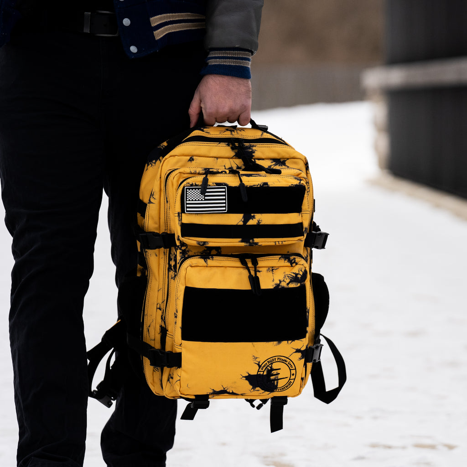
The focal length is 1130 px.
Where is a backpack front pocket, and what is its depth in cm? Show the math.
Location: (242, 325)
Edge pixels: (225, 396), (259, 256)
Size in the image = sqrt((259 - 225)**2 + (396 - 256)**2) = 144 px
Physical size ~ 24.4 cm
Depth = focal length * physical size / size in the image = 1130 * 24.4 / 144 = 191.5 cm
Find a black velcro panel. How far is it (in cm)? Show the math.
Location: (244, 314)
Edge pixels: (181, 315), (306, 313)
Size in the image = sqrt((306 - 181)**2 + (315 - 313)**2) = 125 px
Physical size ~ 21.0 cm
Depth = focal length * physical size / size in the image = 1130 * 21.0 / 125 = 189.8 cm
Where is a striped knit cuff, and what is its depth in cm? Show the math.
Location: (228, 62)
Edge pixels: (206, 62), (250, 62)
Size in the image = 250 - 206 = 44 px
Physical size ~ 7.6 cm
Depth = focal length * physical size / size in the image = 1130 * 7.6 / 44 = 195.2 cm
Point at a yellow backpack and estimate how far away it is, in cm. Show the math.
Location: (229, 272)
Edge pixels: (219, 128), (273, 429)
Size in the image = sqrt((273 - 219)**2 + (429 - 128)**2) = 306 px
Physical size ~ 52.2 cm
Depth = focal length * physical size / size in the image = 1130 * 52.2 / 306 = 192.8 cm
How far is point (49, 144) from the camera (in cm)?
186.3
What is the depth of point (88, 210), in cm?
191.4
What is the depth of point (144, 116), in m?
1.936
